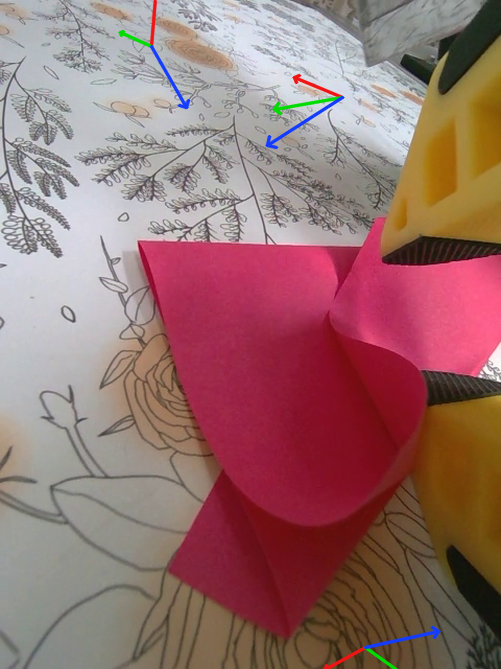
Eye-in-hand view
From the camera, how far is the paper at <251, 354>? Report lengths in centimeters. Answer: 8.3 centimetres.
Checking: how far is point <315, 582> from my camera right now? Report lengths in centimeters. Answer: 5.8 centimetres.
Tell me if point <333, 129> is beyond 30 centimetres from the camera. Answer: No.
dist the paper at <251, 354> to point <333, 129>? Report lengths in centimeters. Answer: 17.1 centimetres.
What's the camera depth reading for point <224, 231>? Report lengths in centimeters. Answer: 11.3 centimetres.
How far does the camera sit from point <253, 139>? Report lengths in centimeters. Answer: 16.4 centimetres.
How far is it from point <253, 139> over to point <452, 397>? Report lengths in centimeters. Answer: 13.2 centimetres.
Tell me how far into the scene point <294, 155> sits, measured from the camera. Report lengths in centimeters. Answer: 16.7 centimetres.
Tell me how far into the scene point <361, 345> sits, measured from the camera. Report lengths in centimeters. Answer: 8.8 centimetres.
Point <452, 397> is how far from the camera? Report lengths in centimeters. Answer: 7.4 centimetres.
